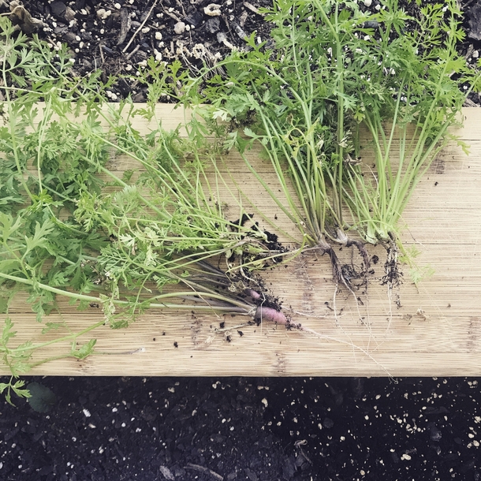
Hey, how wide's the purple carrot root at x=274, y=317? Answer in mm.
10 mm.
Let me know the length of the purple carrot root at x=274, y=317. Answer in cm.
4.0 cm.
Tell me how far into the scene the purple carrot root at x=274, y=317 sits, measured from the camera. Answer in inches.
20.7 in.
